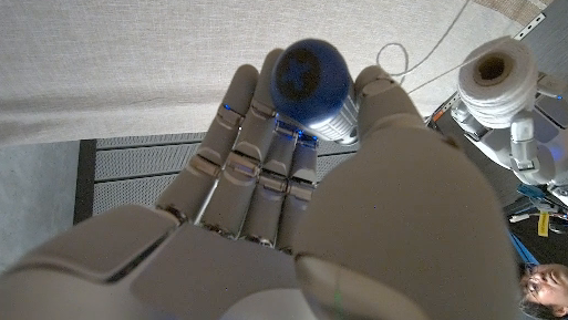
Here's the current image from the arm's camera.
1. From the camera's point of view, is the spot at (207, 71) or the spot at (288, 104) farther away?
spot at (207, 71)
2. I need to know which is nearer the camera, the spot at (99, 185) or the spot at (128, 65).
spot at (128, 65)
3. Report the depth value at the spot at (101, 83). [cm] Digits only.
53.7
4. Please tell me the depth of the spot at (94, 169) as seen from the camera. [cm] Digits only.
122.3
